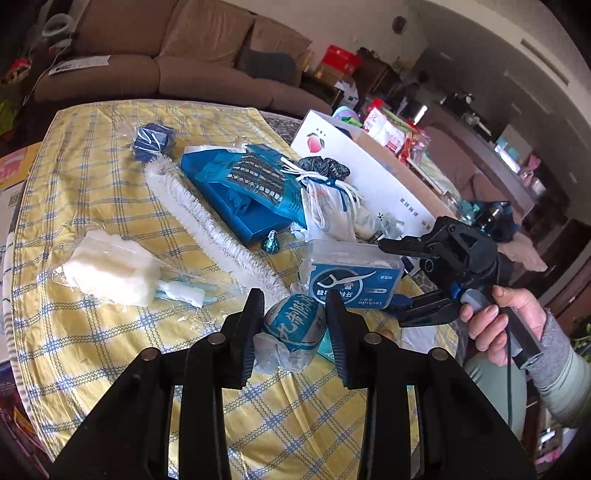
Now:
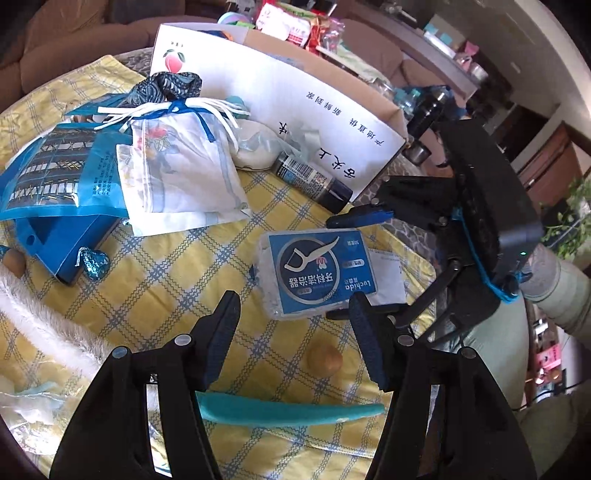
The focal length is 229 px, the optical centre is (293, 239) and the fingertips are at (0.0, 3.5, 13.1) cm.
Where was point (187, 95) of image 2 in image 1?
[338, 178]
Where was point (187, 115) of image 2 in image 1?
[334, 189]
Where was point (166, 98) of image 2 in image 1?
[326, 174]
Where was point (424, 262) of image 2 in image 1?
[451, 331]
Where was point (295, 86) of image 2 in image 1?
[390, 188]
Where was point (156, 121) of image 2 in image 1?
[319, 185]
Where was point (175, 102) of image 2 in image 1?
[329, 179]
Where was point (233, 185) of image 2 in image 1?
[352, 239]
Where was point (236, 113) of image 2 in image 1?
[361, 199]
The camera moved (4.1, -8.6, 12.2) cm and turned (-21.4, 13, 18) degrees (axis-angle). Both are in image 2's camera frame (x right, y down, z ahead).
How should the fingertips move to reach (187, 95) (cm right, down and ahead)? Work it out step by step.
Same point in image 1: (338, 178)
Lens distortion: too large to triangulate
Depth by eye: about 15.6 cm
Right of the camera: about -9.3 cm
Down from the camera: about -12.6 cm
From the fingertips = (right, down, depth) - fingertips = (-9.3, -12.6, 15.6) - (0.0, 3.5, 13.1) = (-9.3, -16.1, 2.5) cm
Would the fingertips close on that exact spot? no
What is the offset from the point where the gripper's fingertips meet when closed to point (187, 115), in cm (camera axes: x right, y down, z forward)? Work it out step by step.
Same point in image 1: (334, 189)
Lens distortion: too large to triangulate
Depth by eye: about 16.5 cm
Right of the camera: about -9.3 cm
Down from the camera: about -11.0 cm
From the fingertips = (right, down, depth) - fingertips = (-9.3, -11.0, 16.5) - (0.0, 3.5, 13.1) = (-9.3, -14.5, 3.4) cm
Would the fingertips close on that exact spot? no
